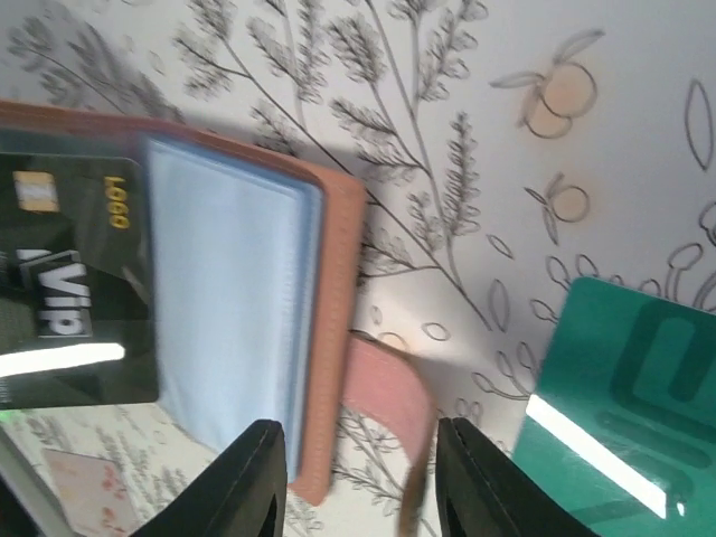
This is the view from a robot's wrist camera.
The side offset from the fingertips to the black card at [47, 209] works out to 93 mm to the left.
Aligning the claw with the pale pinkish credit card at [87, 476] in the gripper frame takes 148 mm to the left and 134 mm down.
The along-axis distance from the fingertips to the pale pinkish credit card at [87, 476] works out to 106 mm.
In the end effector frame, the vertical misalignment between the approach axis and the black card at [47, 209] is 29 mm up.
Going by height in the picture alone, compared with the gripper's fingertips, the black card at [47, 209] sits higher.
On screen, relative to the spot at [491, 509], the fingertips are higher.
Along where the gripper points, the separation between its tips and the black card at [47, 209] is 57 mm.
